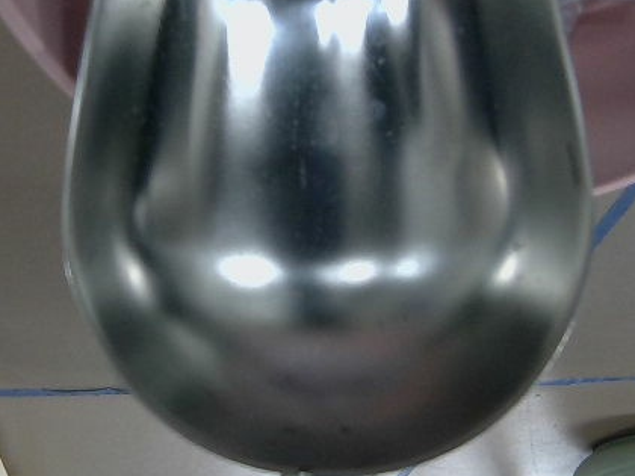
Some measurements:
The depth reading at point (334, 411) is 13.1 centimeters.
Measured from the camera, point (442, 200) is 14.9 centimeters away.
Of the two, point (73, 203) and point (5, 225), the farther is point (5, 225).
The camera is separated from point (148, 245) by 14.2 centimeters.
